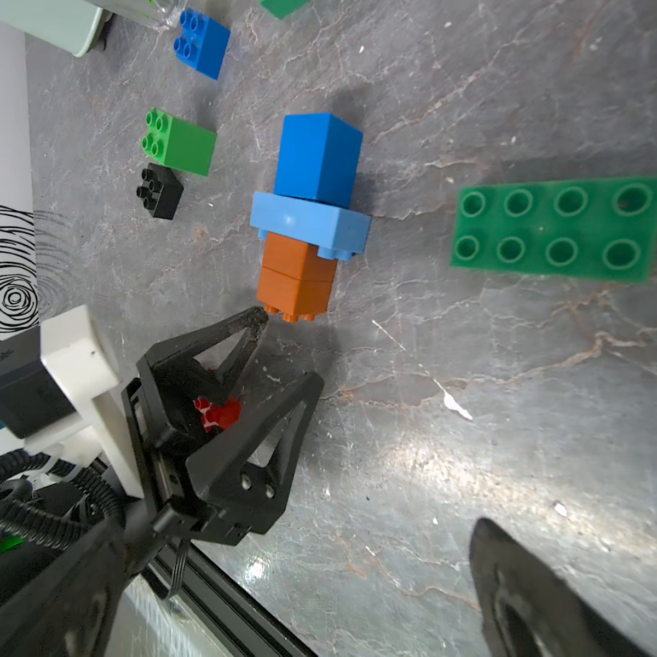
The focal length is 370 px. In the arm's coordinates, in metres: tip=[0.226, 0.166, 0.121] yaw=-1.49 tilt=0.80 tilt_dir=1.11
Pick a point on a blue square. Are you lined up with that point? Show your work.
Blue square: pixel (320, 149)
Spot straight below the gripper: (454, 421)
Gap right in the picture ≈ -0.060 m
Gap up in the picture ≈ 0.125 m
Picture right, in the arm's axes = (cos(yaw), sin(yaw)) = (cos(-1.49), sin(-1.49)) = (0.081, -0.997)
Picture up, in the arm's axes = (-sin(yaw), cos(yaw)) = (0.997, 0.081)
Move = gap right × picture right + gap up × picture up = -0.060 × (0.081, -0.997) + 0.125 × (0.997, 0.081) = (0.120, 0.070) m
Goal = tip + move = (0.226, 0.166) + (0.120, 0.070) = (0.346, 0.236) m
Distance to move = √(0.120² + 0.070²) = 0.139 m
Lined up (within 0.02 m)? 0.139 ≥ 0.02, so no
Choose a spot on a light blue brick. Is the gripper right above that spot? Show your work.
Light blue brick: pixel (320, 224)
Spot straight below the gripper: (454, 421)
Gap right in the picture ≈ -0.059 m
Gap up in the picture ≈ 0.091 m
Picture right, in the arm's axes = (cos(yaw), sin(yaw)) = (cos(-1.49), sin(-1.49)) = (0.081, -0.997)
Picture up, in the arm's axes = (-sin(yaw), cos(yaw)) = (0.997, 0.081)
Move = gap right × picture right + gap up × picture up = -0.059 × (0.081, -0.997) + 0.091 × (0.997, 0.081) = (0.086, 0.066) m
Goal = tip + move = (0.226, 0.166) + (0.086, 0.066) = (0.312, 0.232) m
Distance to move = √(0.086² + 0.066²) = 0.108 m
Lined up (within 0.02 m)? 0.108 ≥ 0.02, so no
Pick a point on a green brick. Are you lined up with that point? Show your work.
Green brick: pixel (579, 229)
Spot straight below the gripper: (454, 421)
Gap right in the picture ≈ 0.047 m
Gap up in the picture ≈ 0.080 m
Picture right, in the arm's axes = (cos(yaw), sin(yaw)) = (cos(-1.49), sin(-1.49)) = (0.081, -0.997)
Picture up, in the arm's axes = (-sin(yaw), cos(yaw)) = (0.997, 0.081)
Move = gap right × picture right + gap up × picture up = 0.047 × (0.081, -0.997) + 0.080 × (0.997, 0.081) = (0.084, -0.040) m
Goal = tip + move = (0.226, 0.166) + (0.084, -0.040) = (0.310, 0.126) m
Distance to move = √(0.084² + (-0.040)²) = 0.093 m
Lined up (within 0.02 m)? 0.093 ≥ 0.02, so no
